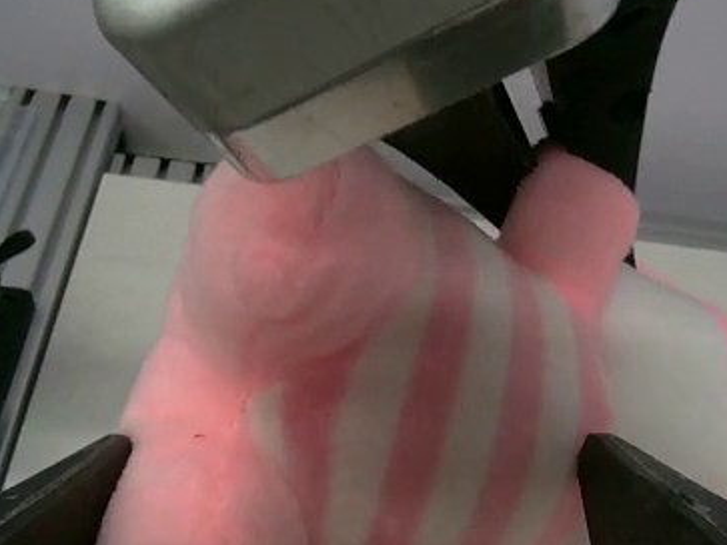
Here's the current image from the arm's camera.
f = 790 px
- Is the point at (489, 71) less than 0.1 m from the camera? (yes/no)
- Yes
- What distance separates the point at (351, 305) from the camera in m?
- 0.123 m
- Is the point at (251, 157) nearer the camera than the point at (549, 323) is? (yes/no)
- Yes
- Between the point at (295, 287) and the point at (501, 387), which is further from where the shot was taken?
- The point at (501, 387)
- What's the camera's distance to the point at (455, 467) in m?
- 0.136 m
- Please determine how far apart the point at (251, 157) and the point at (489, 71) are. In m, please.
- 0.024 m
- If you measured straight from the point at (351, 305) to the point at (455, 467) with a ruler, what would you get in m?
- 0.036 m
